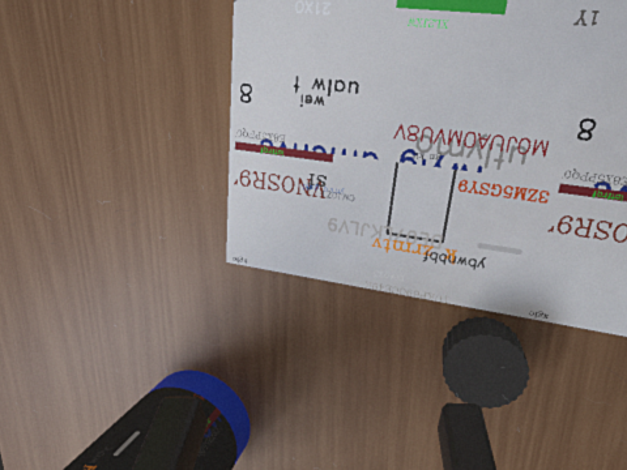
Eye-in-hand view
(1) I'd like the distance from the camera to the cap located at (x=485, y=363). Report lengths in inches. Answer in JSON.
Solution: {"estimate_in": 6.2}
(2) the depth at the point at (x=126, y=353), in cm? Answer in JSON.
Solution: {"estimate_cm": 23.1}
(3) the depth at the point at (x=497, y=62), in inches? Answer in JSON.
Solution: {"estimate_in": 5.7}
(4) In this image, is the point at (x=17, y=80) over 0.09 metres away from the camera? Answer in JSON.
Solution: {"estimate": true}
